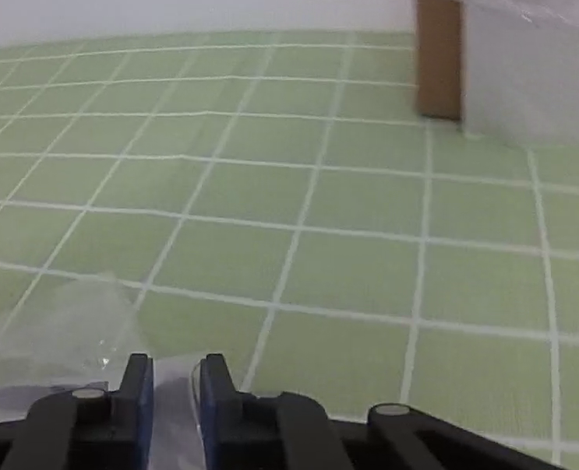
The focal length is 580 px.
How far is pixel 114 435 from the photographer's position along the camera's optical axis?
8.6 cm

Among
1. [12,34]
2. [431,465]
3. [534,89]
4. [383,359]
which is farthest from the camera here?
[12,34]

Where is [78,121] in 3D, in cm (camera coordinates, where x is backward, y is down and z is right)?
(-28.1, -6.0, -10.8)

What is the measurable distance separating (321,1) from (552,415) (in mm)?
272

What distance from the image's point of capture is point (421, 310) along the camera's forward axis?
0.600ft

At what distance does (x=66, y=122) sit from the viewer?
28.1cm

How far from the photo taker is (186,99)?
28.4 cm

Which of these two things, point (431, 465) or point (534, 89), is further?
point (534, 89)

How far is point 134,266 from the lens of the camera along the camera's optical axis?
0.675 feet

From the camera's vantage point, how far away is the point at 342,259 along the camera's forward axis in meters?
0.201

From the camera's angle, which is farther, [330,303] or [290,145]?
[290,145]

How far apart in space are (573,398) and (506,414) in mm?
23

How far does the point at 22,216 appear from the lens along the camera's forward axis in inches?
9.07

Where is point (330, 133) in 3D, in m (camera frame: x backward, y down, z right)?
(-0.254, -0.045, 0.019)

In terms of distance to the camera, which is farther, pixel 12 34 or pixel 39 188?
pixel 12 34

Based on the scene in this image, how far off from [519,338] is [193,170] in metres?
0.147

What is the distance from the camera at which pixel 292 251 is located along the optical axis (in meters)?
0.206

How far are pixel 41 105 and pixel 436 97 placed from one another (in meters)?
0.211

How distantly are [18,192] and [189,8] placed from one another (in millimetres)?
181

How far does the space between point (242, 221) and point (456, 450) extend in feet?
0.493

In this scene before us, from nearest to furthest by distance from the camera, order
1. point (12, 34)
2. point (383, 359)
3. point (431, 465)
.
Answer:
point (431, 465) → point (383, 359) → point (12, 34)

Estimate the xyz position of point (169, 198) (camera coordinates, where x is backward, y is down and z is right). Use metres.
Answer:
(-0.230, -0.015, -0.048)

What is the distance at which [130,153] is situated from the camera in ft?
0.838
